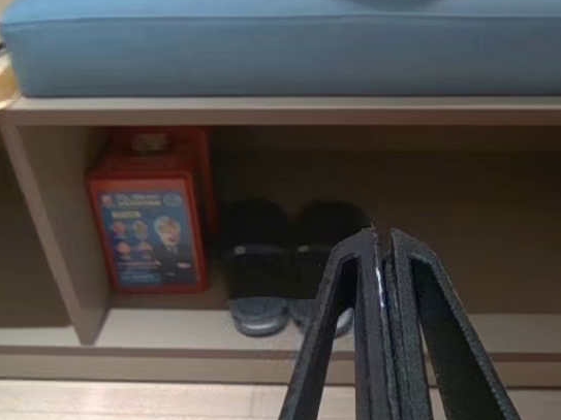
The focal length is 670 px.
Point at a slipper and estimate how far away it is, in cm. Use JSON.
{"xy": [253, 226], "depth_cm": 103.8}
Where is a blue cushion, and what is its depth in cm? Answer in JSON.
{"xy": [176, 14], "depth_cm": 64.3}
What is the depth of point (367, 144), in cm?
123.3
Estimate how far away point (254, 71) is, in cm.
66.9
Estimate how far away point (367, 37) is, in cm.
64.7
